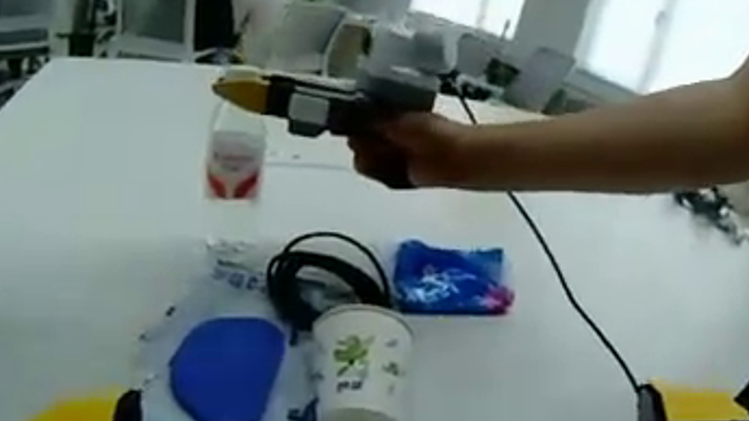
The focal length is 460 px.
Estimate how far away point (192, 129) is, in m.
0.686
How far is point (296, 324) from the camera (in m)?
0.354
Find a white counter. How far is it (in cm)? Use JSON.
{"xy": [27, 250], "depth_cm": 33.8}
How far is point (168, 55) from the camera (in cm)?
202.7
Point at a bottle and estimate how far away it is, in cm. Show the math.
Pixel: (235, 168)
Endpoints: (204, 169), (263, 174)
Span in pixels = √((263 − 204)² + (174 − 169)²) = 59 px
Real span ≈ 5.2 cm
Distance from the camera = focal length × real span ÷ span in pixels = 460 × 5.2 ÷ 59 = 40.5 cm
